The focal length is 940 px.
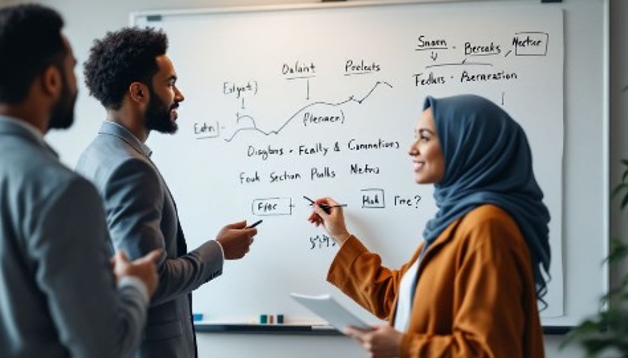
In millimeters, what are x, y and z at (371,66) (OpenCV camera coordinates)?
(212, -413, 3490)

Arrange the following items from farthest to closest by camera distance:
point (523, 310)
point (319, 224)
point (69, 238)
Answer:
point (319, 224) > point (523, 310) > point (69, 238)

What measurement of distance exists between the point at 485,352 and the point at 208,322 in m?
1.80

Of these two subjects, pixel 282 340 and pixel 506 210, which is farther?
pixel 282 340

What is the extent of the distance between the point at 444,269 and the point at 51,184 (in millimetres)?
920

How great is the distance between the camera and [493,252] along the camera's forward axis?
1978mm

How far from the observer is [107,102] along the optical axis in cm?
246

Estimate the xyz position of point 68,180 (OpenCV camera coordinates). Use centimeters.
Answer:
(-40, 0, 150)

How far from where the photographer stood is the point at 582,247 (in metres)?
3.36

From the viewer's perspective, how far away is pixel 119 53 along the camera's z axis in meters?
2.48

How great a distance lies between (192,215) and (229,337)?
486mm

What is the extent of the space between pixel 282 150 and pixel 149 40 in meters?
1.10

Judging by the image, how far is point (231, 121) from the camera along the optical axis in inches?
140

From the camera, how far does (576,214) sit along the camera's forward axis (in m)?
3.37

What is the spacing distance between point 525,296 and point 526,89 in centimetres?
152

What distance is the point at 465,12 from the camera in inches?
135

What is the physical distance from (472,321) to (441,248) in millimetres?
213

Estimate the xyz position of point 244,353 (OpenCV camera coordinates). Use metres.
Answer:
(-0.26, 0.66, 3.56)

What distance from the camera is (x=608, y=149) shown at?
132 inches

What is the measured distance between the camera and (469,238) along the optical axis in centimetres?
202

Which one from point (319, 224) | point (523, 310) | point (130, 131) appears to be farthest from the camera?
point (319, 224)

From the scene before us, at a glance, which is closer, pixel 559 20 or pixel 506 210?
pixel 506 210

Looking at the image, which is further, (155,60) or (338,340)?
(338,340)
